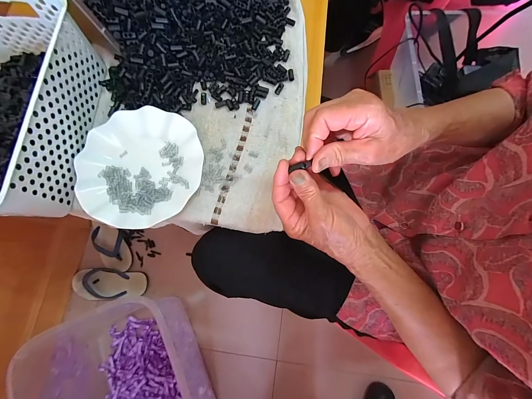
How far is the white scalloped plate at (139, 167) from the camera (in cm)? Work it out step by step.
Endpoints: (73, 167), (203, 167)
Real size ≈ 19.5 cm
Apparent size = 203 - 73 = 130 px
Focal length ≈ 250 px
Depth = focal length · real size / apparent size = 250 · 19.5 / 130 = 37.5 cm
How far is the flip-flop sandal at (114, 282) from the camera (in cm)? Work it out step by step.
Endpoints: (71, 284), (147, 284)
Real size ≈ 24.7 cm
Apparent size = 147 - 71 = 76 px
Depth = focal length · real size / apparent size = 250 · 24.7 / 76 = 81.2 cm
